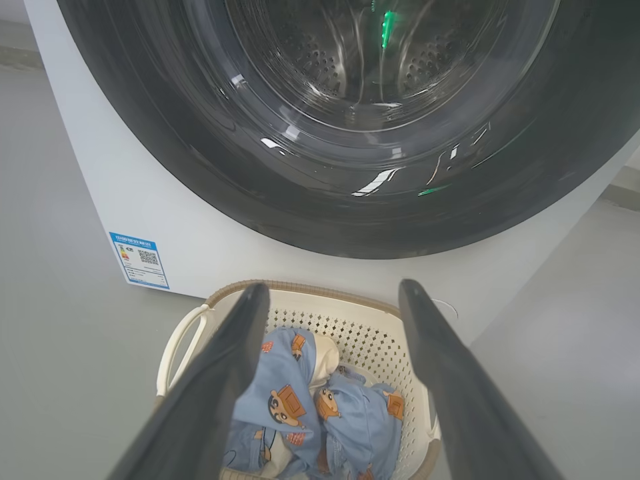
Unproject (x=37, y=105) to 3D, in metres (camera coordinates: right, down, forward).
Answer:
(-0.785, -0.376, 0.936)

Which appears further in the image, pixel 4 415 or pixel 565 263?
pixel 565 263

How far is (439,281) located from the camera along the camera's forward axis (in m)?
0.440

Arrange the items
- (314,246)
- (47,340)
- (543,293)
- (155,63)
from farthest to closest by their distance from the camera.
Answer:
(543,293), (47,340), (314,246), (155,63)

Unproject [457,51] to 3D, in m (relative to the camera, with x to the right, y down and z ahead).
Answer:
(0.127, -0.174, 0.291)

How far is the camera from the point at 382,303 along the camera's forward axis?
44.4 centimetres

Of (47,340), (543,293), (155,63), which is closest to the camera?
(155,63)

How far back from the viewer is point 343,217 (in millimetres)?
344

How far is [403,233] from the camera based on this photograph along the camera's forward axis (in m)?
0.339

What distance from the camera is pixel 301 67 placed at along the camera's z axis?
33.2 centimetres

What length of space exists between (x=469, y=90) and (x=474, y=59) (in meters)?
0.027

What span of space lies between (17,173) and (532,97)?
932mm

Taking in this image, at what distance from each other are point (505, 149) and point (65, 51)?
0.413 m

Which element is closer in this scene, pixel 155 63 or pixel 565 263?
pixel 155 63

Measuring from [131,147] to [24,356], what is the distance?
0.328 m

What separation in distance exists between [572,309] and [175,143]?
79.7 centimetres

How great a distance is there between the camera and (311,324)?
18.48 inches

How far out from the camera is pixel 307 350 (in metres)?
0.437

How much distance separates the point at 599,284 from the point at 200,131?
91.8 cm

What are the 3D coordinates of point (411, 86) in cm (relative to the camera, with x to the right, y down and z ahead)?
(9.2, -15.5, 32.4)

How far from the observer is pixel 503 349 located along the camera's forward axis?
57.0 cm

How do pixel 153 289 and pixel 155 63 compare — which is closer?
pixel 155 63

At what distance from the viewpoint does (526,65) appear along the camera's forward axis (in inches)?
9.93
